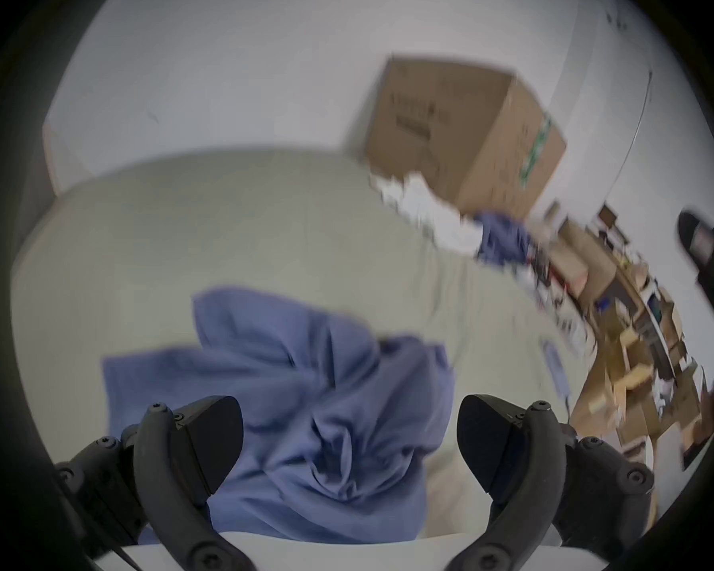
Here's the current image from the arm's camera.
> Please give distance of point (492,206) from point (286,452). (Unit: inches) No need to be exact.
31 inches
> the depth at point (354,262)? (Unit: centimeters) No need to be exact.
43 centimeters
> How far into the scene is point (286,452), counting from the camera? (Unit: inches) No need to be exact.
7 inches
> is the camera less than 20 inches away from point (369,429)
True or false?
True
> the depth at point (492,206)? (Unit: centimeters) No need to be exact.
62 centimeters
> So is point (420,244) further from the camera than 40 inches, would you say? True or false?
False
